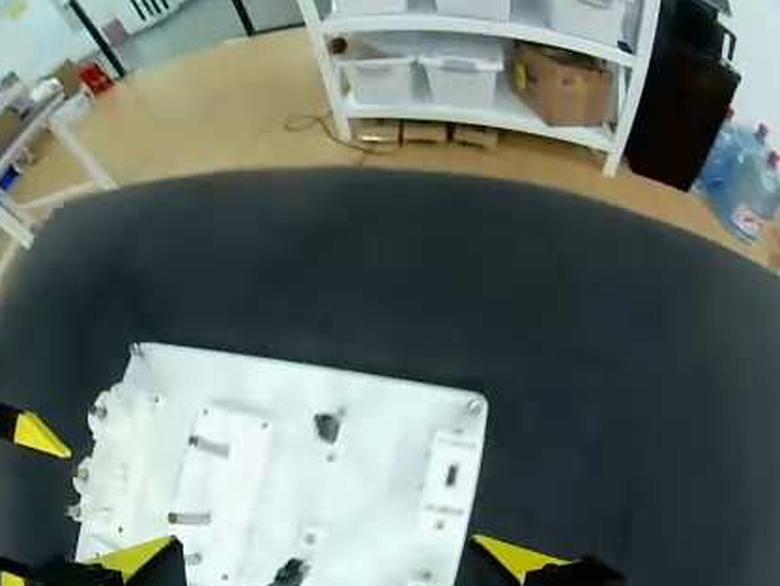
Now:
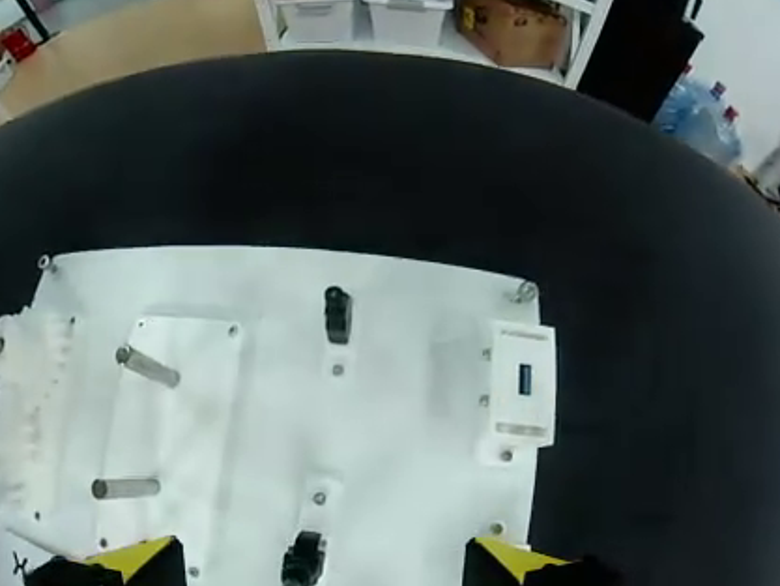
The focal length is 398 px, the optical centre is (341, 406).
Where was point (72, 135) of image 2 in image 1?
[148, 228]
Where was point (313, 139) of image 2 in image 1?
[334, 267]
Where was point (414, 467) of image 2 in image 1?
[374, 526]
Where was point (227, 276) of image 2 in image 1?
[265, 382]
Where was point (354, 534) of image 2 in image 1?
[331, 565]
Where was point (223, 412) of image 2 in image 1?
[255, 478]
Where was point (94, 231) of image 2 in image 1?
[170, 326]
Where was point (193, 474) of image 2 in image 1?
[233, 515]
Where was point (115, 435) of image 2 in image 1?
[183, 483]
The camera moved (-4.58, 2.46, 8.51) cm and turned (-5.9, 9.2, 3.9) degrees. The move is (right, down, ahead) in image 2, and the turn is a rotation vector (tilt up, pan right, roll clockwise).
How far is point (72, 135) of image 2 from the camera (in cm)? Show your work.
Match in image 1: (148, 228)
Lens distortion: too large to triangulate
Estimated depth ≈ 23.1 cm
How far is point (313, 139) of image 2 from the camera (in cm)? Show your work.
Match in image 1: (334, 267)
Lens distortion: too large to triangulate
Estimated depth ≈ 20.8 cm
